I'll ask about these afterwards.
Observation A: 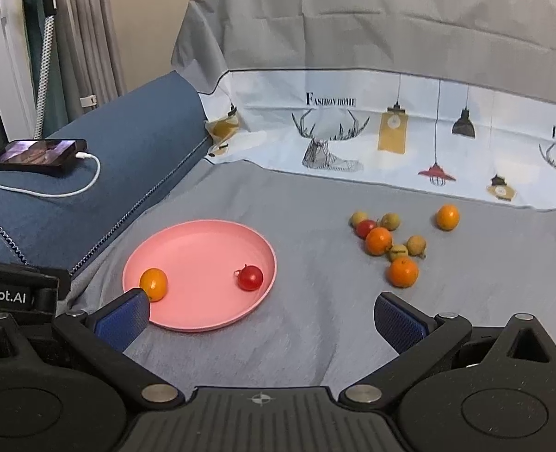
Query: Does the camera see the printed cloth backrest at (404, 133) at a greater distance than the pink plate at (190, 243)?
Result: yes
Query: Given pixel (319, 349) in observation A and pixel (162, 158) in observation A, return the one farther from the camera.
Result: I think pixel (162, 158) in observation A.
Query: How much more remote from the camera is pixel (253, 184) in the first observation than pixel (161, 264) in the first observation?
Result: 172 mm.
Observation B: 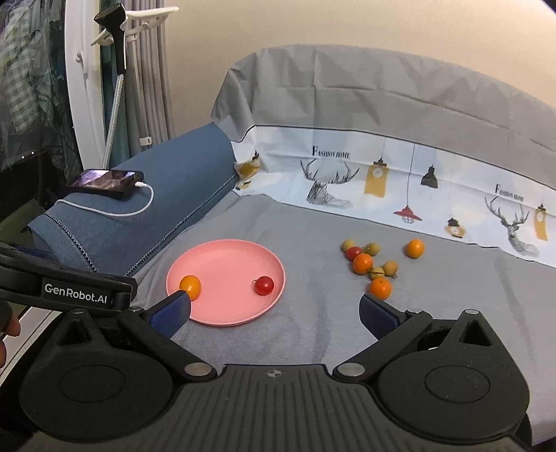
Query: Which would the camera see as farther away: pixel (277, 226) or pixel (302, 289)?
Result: Pixel (277, 226).
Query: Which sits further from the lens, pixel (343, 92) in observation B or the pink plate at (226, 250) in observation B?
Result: Pixel (343, 92) in observation B lies farther out.
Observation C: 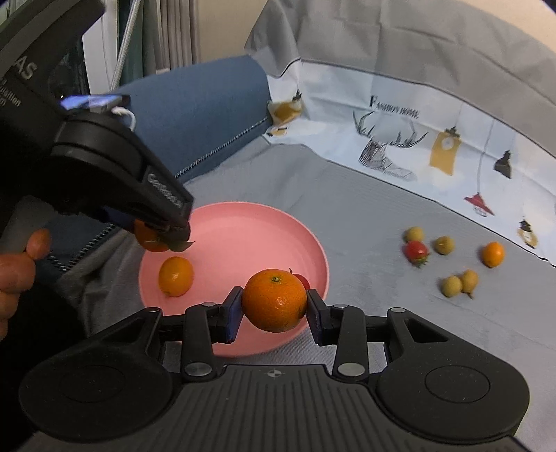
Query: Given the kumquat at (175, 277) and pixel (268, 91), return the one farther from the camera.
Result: Pixel (268, 91) is the farther one.
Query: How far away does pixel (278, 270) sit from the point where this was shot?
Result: Maybe 134 mm.
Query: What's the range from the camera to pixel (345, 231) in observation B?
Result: That's 565 mm.
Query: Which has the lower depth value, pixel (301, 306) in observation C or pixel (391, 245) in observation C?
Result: Pixel (301, 306) in observation C is closer to the camera.
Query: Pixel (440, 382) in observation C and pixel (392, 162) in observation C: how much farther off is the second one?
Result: That's about 434 mm.
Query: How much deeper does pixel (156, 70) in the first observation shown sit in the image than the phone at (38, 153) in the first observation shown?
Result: It's 632 mm farther away.
